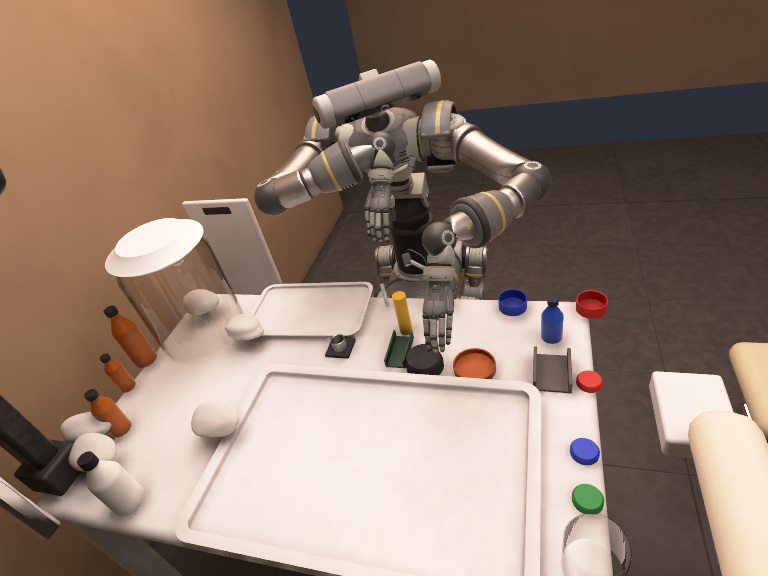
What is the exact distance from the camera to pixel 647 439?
70.30 inches

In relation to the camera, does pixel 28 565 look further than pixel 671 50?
No

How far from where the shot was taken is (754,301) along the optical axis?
7.177 feet

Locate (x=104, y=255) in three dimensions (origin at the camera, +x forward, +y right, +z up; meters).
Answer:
(1.609, -0.930, 0.108)

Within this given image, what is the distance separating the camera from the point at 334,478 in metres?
1.028

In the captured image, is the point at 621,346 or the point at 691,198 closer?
the point at 621,346

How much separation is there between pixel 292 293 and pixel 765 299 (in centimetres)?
211.2

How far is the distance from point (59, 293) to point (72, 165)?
397mm

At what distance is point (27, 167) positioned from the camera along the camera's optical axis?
1.363m

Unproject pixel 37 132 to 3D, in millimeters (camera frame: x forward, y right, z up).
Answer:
(1389, -995, 446)

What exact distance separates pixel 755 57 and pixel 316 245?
3.746m

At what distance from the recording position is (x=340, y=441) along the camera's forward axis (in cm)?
109.6

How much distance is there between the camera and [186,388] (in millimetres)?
1329

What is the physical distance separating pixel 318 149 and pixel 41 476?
1.059m

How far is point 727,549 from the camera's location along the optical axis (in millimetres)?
737

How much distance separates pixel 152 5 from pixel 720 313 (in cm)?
266.4

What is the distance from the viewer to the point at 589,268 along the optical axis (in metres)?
2.565

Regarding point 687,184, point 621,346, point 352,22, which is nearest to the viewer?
point 621,346

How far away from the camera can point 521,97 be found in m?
4.413

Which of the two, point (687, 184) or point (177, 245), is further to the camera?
point (687, 184)

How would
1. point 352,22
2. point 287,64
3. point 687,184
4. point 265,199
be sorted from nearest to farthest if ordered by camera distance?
point 265,199 < point 287,64 < point 687,184 < point 352,22

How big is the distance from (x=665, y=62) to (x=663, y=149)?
112.7 centimetres

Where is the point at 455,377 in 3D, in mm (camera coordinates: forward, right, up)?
(1153, 170, -213)
